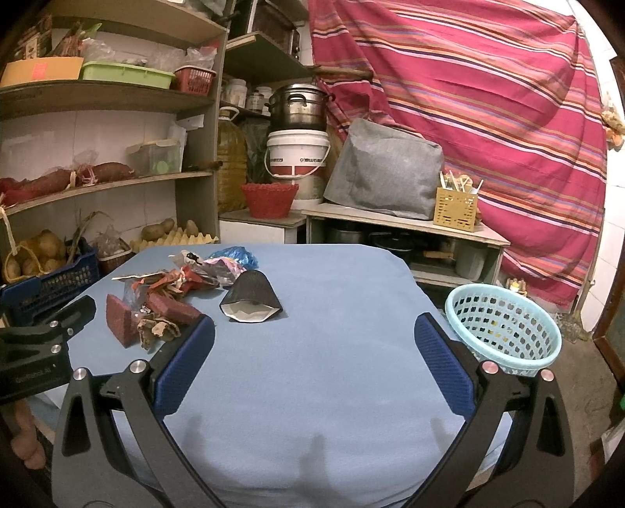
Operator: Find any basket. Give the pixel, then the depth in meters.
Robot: x=504, y=332, 0.380 metres
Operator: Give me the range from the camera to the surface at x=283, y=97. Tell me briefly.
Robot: Roughly 0.941 metres.
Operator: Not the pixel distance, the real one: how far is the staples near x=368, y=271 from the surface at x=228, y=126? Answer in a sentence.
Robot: I don't see any staples in this image.
